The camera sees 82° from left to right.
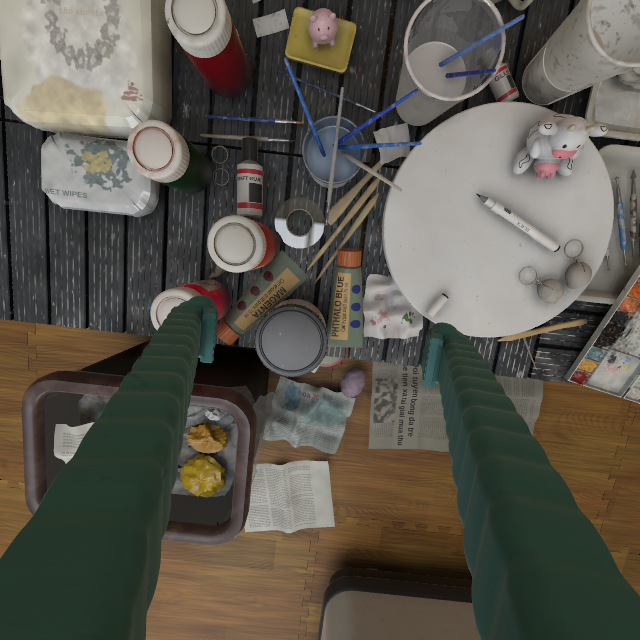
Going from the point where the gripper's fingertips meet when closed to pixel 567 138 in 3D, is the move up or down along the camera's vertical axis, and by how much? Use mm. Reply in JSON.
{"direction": "up", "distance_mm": 208}

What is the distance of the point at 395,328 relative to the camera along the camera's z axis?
21.55 inches

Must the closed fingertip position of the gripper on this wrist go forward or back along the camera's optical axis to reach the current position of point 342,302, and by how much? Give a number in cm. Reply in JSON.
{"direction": "forward", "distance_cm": 22.6}

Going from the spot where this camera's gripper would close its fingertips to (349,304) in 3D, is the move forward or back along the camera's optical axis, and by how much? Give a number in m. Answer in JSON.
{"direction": "forward", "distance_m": 0.227}

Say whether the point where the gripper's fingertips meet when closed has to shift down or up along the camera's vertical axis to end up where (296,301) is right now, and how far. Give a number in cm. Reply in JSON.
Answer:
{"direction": "up", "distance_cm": 4.1}

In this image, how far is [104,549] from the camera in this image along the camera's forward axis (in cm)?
6.2

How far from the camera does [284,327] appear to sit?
468 millimetres

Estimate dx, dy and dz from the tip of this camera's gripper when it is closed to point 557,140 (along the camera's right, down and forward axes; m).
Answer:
(0.256, -0.209, 0.095)

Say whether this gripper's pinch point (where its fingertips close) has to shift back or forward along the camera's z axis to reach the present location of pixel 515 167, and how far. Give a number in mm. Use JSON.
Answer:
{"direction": "forward", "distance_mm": 143}

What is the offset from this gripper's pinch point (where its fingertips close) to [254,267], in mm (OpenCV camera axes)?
(-78, -77, 131)

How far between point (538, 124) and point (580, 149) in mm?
55

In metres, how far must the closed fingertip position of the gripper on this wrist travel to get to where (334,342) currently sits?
0.257

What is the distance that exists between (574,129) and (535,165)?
59mm

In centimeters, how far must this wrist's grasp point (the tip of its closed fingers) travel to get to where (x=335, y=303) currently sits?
23.3

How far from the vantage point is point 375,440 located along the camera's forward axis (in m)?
0.752

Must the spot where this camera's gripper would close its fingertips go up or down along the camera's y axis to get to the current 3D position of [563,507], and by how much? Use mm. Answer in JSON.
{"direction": "down", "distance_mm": 31}

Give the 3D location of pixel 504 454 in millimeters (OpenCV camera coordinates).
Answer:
(56, 41, 112)

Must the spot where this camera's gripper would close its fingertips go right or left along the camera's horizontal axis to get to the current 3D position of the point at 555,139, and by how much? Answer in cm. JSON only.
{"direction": "right", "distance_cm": 25.5}

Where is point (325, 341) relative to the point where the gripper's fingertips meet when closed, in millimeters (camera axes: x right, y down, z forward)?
(6, 13, 169)

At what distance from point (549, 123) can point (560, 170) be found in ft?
0.258
